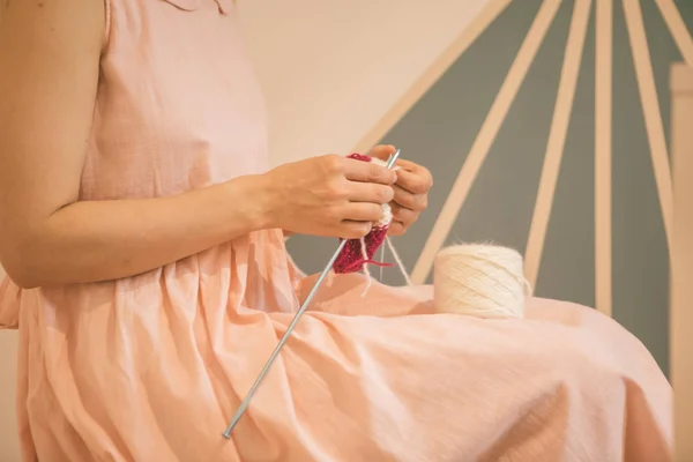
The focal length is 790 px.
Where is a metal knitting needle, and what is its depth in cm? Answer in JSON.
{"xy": [292, 327], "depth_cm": 73.4}
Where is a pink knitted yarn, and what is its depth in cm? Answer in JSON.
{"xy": [355, 245], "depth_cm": 85.4}
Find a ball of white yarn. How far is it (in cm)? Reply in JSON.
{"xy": [479, 281], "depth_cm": 84.0}
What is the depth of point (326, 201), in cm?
77.4
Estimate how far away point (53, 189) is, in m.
0.715
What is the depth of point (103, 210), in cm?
73.0
